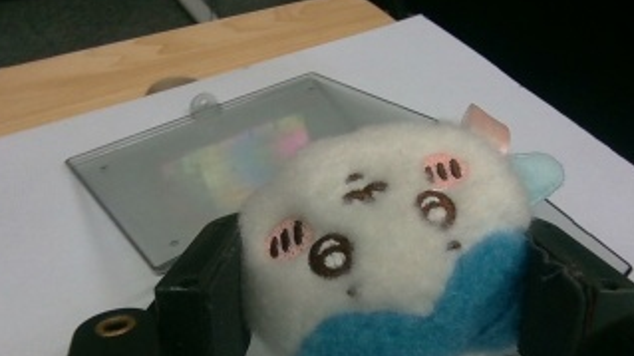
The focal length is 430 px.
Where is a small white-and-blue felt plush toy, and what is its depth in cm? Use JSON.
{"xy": [384, 225], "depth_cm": 7.1}
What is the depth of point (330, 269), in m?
0.07
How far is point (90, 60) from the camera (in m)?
0.34
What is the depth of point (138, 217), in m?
0.24
